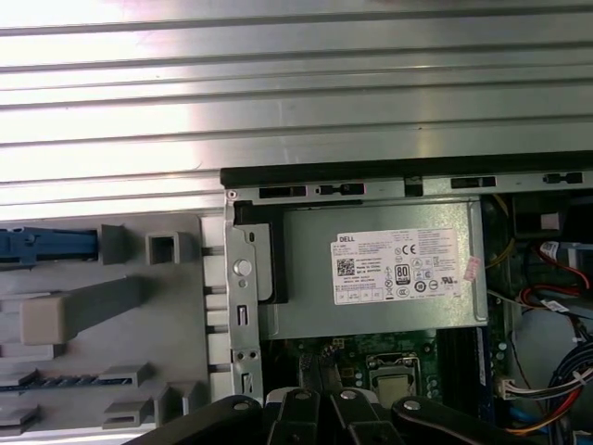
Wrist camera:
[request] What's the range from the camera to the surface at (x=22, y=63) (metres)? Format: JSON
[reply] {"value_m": 0.376}
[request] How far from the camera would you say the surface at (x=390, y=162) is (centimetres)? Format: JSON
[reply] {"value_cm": 20.9}
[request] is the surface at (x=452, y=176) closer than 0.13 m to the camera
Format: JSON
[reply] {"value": false}
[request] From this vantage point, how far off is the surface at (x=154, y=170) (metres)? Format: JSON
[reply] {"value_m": 0.376}
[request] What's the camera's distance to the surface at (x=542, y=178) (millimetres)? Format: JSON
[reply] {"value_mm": 214}
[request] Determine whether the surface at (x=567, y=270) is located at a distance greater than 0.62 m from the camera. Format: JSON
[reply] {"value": false}
